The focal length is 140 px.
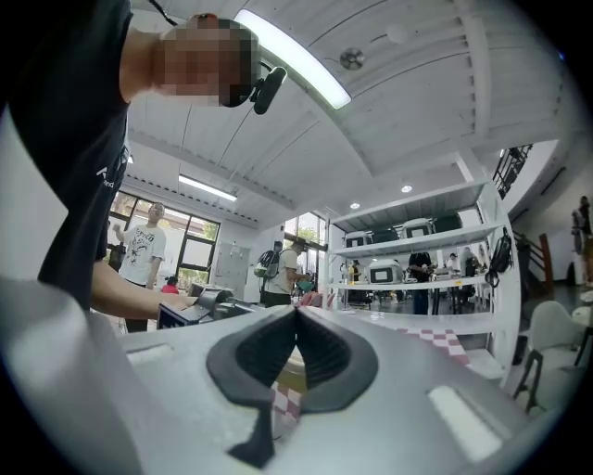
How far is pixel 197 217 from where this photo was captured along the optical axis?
4.021m

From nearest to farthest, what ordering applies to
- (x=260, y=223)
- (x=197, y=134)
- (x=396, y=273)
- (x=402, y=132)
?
(x=396, y=273) < (x=402, y=132) < (x=197, y=134) < (x=260, y=223)

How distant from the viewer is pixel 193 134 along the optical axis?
167.8 cm

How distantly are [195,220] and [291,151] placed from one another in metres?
3.833

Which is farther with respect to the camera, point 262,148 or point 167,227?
point 167,227

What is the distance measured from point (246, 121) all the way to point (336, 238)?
228.57 inches

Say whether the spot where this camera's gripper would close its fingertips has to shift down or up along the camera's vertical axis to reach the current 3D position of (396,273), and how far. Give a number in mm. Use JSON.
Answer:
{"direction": "down", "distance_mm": 321}

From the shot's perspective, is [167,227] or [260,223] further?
[260,223]

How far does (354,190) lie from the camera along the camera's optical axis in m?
2.605

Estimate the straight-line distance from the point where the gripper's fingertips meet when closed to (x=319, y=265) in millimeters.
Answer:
7740

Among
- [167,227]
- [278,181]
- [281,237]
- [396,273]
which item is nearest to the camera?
[396,273]

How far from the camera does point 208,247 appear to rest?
414.7cm

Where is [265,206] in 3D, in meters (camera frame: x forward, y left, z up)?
(3.994, 0.950, 0.870)

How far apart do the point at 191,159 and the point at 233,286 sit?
131.20 inches

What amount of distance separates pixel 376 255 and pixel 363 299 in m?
1.016

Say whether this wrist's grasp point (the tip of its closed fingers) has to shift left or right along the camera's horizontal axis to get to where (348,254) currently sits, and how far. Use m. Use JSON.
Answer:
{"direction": "right", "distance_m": 0.721}

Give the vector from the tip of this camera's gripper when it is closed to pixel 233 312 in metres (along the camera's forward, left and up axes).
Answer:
(0.127, 0.117, -0.092)

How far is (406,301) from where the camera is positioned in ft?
14.952

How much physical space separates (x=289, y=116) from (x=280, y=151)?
64.5cm

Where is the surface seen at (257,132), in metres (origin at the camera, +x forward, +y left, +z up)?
(1.750, 0.602, 1.536)

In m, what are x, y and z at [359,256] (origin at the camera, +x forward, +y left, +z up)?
(2.066, -0.953, -0.318)

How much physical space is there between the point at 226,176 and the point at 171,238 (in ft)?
9.227

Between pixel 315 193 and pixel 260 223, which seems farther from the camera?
pixel 260 223

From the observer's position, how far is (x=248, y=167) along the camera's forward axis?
2.487 meters

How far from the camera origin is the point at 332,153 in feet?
6.739

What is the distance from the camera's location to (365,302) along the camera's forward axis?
2385 millimetres

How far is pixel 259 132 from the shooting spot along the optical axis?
5.753 feet
